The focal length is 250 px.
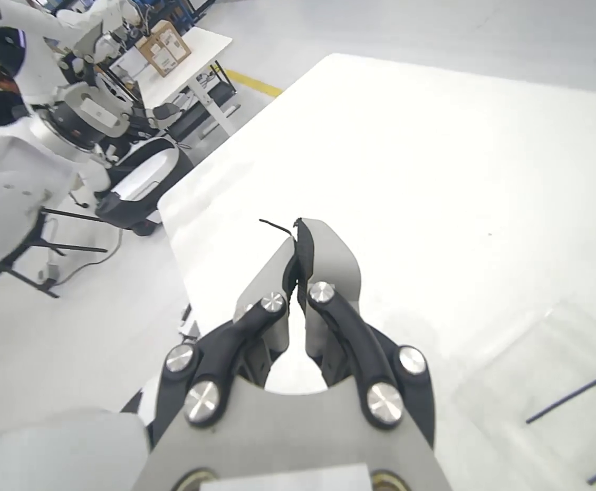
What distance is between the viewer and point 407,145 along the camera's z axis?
354mm

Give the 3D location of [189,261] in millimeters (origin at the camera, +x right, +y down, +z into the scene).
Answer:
(-195, 28, 438)

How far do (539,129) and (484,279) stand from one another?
8.25 inches

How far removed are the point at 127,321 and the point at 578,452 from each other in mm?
1839

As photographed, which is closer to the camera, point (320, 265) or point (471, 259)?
point (320, 265)

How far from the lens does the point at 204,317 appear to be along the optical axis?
14.36 inches

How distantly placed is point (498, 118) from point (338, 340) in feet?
1.325

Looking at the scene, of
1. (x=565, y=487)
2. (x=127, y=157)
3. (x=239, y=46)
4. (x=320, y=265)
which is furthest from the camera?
(x=239, y=46)

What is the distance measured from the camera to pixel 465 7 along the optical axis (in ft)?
4.408

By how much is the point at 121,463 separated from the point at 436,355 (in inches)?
18.41

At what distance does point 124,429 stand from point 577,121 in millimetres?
771

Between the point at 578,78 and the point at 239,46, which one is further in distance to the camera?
the point at 239,46

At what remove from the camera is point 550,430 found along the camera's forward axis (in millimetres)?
180

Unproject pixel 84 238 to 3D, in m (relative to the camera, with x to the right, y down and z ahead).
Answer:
(-2.009, -0.070, 2.261)

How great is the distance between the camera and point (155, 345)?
1300mm

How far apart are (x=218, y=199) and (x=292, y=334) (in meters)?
0.323

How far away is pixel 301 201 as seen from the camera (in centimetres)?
39.4

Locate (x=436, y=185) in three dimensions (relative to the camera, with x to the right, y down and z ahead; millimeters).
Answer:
(186, -81, 306)

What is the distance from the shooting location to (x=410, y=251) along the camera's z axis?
28.4cm

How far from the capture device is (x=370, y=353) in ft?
0.224

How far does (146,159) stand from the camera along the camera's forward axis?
1.670 metres

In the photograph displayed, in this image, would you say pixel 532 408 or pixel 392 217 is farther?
pixel 392 217

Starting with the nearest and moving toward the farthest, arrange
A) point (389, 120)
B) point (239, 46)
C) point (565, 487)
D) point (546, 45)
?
point (565, 487)
point (389, 120)
point (546, 45)
point (239, 46)
